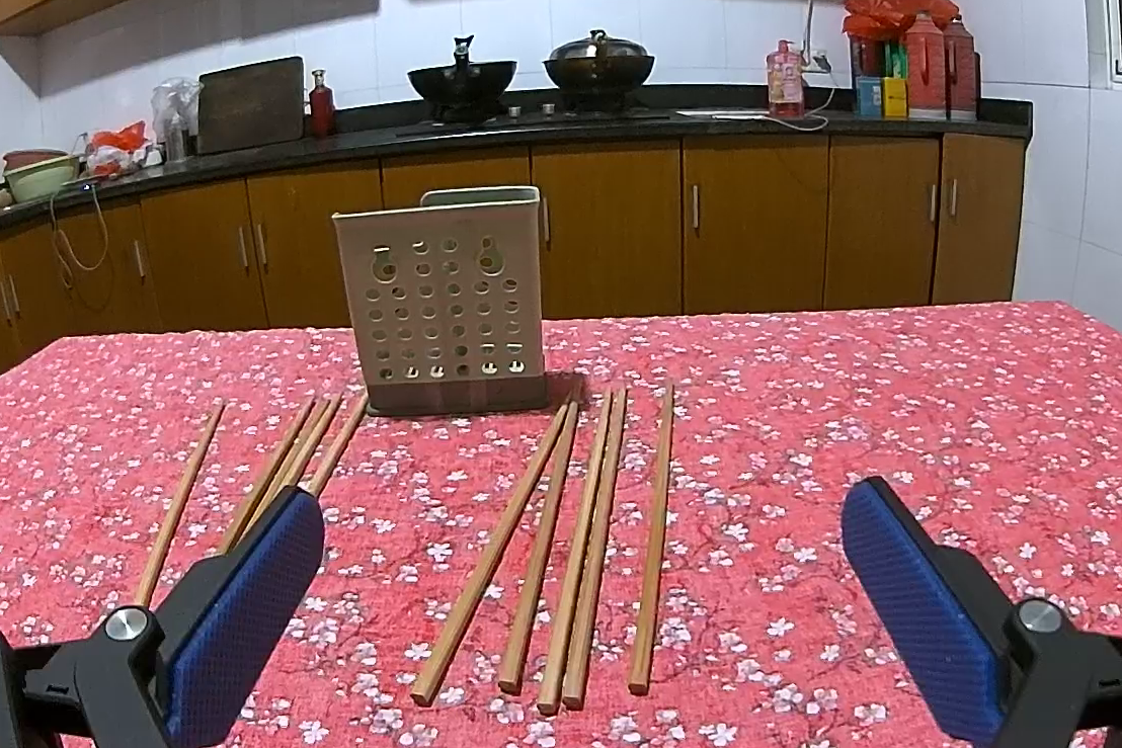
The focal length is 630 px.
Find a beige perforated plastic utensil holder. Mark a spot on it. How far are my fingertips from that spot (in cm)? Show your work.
Where the fingertips would meet: pixel (589, 481), depth ≈ 12.9 cm
Beige perforated plastic utensil holder: pixel (450, 310), depth ≈ 39.9 cm
Forward = object depth - fingertip depth = 39.9 - 12.9 = 27.0 cm
Right of the fingertips ≈ -8.8 cm
Down from the fingertips ≈ -3.6 cm
Total distance = sqrt(forward^2 + right^2 + down^2) = sqrt(27.0^2 + (-8.8)^2 + (-3.6)^2) = 28.6 cm
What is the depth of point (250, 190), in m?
1.46
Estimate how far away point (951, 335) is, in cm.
51.7
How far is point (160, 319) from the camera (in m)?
1.54
